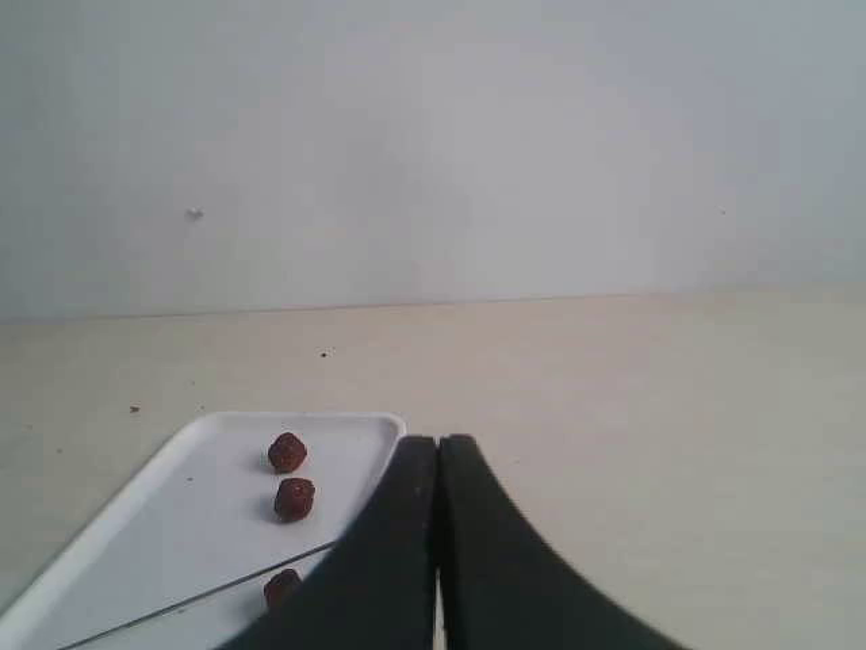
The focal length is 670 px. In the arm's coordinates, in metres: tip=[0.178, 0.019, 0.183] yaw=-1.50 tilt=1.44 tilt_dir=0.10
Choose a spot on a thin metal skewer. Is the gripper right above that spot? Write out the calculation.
Thin metal skewer: pixel (204, 593)
Spot straight below the gripper: below the image
Offset right in the image ≈ -0.159 m
Offset up in the image ≈ 0.166 m
Image right, in the arm's axes = (cos(yaw), sin(yaw)) = (cos(-1.50), sin(-1.50)) = (0.071, -0.997)
Image up, in the arm's axes = (-sin(yaw), cos(yaw)) = (0.997, 0.071)
Move = offset right * image right + offset up * image up = -0.159 * (0.071, -0.997) + 0.166 * (0.997, 0.071) = (0.154, 0.170) m
New position = tip + move = (0.178, 0.019) + (0.154, 0.170) = (0.332, 0.189) m
Distance to move = sqrt(0.154^2 + 0.170^2) = 0.229 m
Lined up (within 0.02 m)? 0.229 >= 0.02, so no
